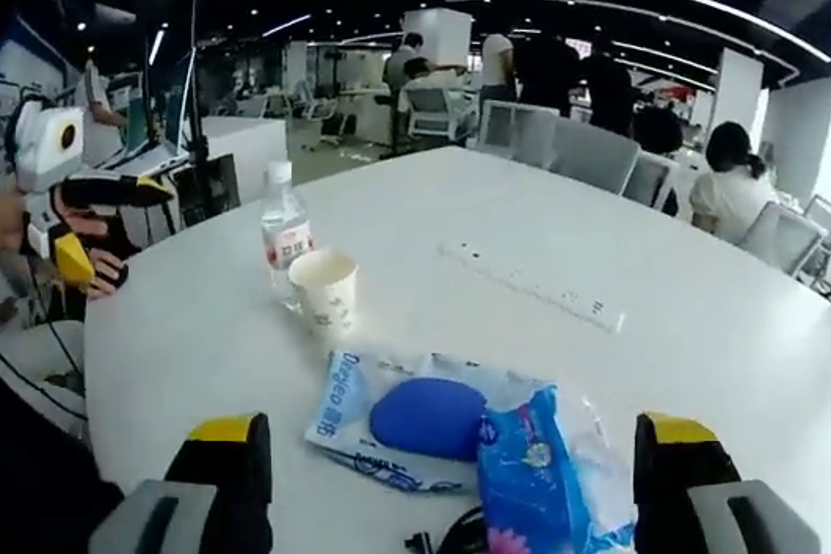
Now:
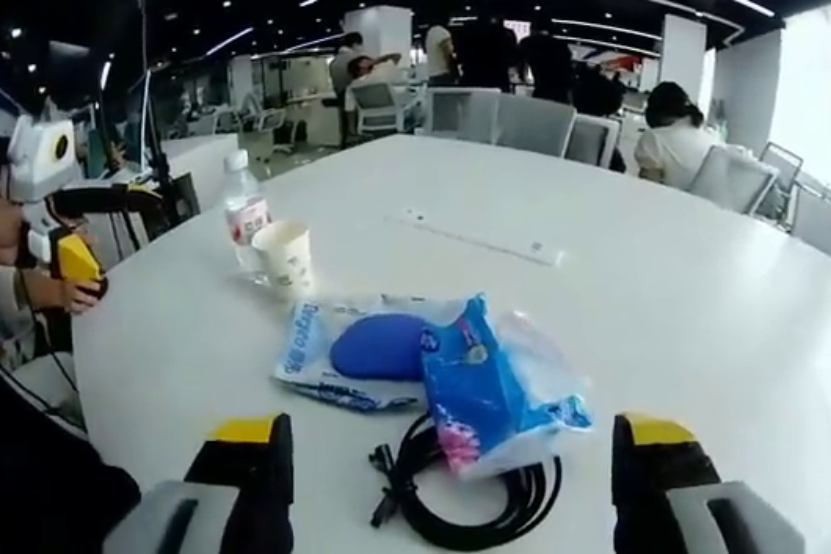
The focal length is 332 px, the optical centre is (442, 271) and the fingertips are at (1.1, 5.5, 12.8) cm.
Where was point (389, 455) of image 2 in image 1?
[428, 545]
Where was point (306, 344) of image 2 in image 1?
[343, 401]
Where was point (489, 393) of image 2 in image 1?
[550, 503]
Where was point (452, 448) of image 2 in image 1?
out of view
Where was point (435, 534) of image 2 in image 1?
out of view
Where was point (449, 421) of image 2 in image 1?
[502, 527]
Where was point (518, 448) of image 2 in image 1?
out of view
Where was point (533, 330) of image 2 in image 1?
[605, 442]
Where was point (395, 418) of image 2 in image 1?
[437, 502]
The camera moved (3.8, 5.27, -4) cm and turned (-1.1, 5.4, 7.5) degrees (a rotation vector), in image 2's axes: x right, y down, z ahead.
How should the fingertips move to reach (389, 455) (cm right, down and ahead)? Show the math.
In image 1: (428, 545)
Lens distortion: too large to triangulate
Estimated depth ≈ 21.7 cm
Right of the camera ≈ -4.0 cm
Down from the camera ≈ 13.7 cm
Offset = (right, down, depth) − fingertips = (-4.0, 13.7, 21.7) − (1.1, 5.5, 12.8) = (-5.1, 8.2, 8.9) cm
Between the fingers? no
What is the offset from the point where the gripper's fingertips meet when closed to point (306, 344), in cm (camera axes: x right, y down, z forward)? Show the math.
In image 1: (343, 401)
Lens distortion: too large to triangulate
Estimated depth ≈ 30.7 cm
Right of the camera ≈ -13.7 cm
Down from the camera ≈ 7.3 cm
Offset = (right, down, depth) − fingertips = (-13.7, 7.3, 30.7) − (1.1, 5.5, 12.8) = (-14.8, 1.8, 17.9) cm
Between the fingers? no
